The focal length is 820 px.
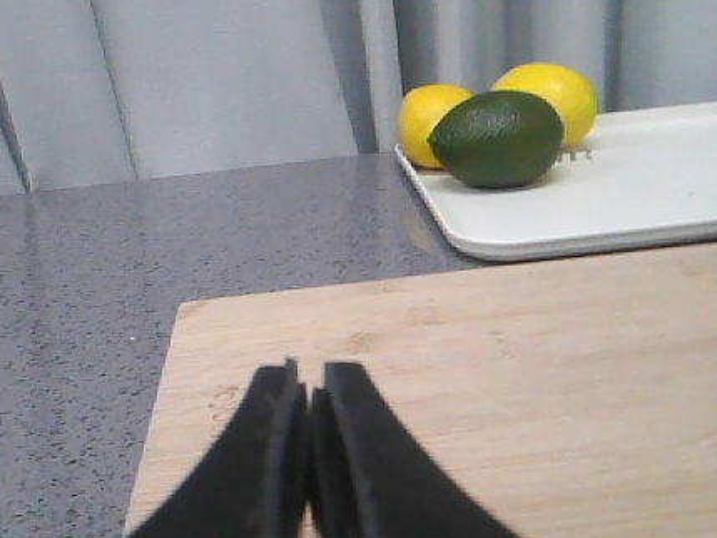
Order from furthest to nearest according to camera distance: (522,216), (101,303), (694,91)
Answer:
(694,91) > (522,216) > (101,303)

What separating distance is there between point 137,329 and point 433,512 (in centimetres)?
34.3

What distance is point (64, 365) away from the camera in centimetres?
36.8

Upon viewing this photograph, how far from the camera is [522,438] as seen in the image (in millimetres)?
267

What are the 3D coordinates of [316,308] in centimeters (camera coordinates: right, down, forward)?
(-1.9, 1.8, 36.8)

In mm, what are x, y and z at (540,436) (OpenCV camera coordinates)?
(57, 53, 268)

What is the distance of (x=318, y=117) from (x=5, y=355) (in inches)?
14.12

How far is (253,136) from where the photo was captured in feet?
2.20

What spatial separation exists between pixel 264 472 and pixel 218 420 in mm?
209

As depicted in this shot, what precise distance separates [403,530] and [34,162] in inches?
24.98

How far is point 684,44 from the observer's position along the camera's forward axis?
0.70 meters

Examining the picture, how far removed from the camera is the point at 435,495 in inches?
3.11

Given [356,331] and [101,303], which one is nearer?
[356,331]

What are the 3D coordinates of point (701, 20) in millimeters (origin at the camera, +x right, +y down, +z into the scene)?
(281, -204, 692)

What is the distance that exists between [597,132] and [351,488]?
634mm

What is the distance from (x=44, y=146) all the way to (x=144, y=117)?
81 millimetres

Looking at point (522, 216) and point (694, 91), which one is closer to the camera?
point (522, 216)

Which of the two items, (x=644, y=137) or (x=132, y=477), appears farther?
(x=644, y=137)

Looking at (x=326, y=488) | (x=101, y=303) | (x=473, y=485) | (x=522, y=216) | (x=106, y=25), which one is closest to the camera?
(x=326, y=488)

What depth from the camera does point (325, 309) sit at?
0.37 metres

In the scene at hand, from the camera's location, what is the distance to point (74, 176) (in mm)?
651

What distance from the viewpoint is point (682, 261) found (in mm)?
392

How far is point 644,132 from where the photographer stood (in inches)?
25.99
